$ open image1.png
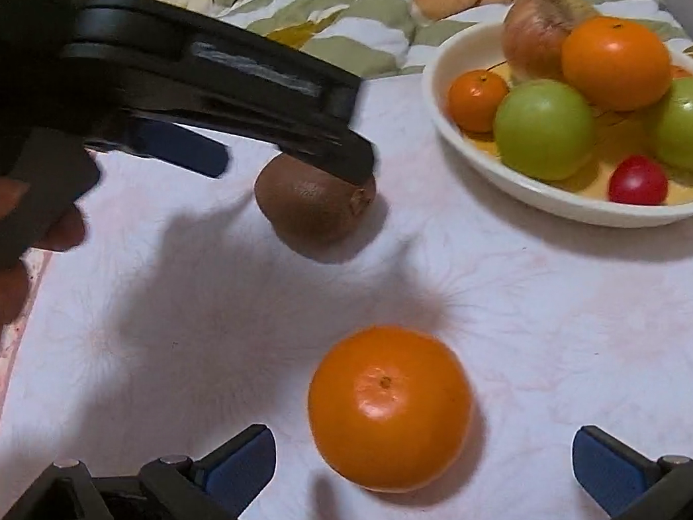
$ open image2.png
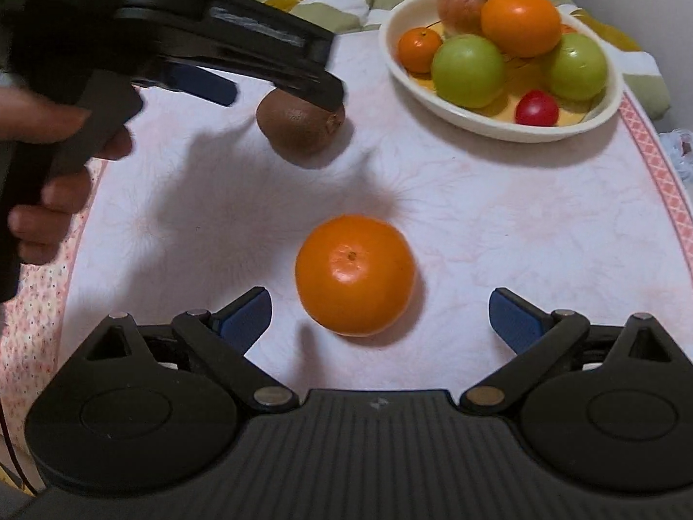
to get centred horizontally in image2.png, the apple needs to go left.
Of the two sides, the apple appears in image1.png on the right.
